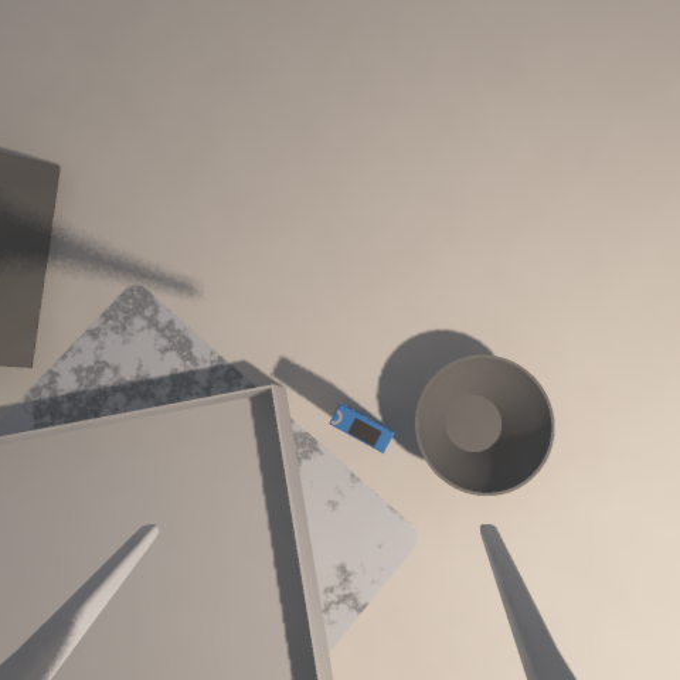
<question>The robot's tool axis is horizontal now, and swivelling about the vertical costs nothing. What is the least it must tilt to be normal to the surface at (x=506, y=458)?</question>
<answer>approximately 30°</answer>
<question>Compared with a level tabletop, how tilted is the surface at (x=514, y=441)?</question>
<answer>approximately 59°</answer>
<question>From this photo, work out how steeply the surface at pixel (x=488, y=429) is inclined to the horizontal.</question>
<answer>approximately 0°</answer>
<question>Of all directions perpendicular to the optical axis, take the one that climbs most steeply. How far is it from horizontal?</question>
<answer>approximately 10°</answer>
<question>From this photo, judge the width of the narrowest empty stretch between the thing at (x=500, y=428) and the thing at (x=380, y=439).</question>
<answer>approximately 14 millimetres</answer>
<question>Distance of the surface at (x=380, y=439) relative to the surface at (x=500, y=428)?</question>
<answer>approximately 111 millimetres</answer>
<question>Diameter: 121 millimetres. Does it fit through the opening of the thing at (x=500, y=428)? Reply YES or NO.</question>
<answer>NO</answer>
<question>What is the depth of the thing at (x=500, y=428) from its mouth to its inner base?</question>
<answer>approximately 41 millimetres</answer>
